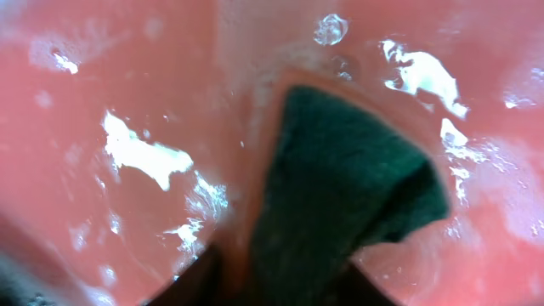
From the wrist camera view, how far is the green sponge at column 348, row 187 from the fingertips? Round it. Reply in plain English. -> Measured from the fingertips, the green sponge at column 348, row 187 is 4 centimetres away.
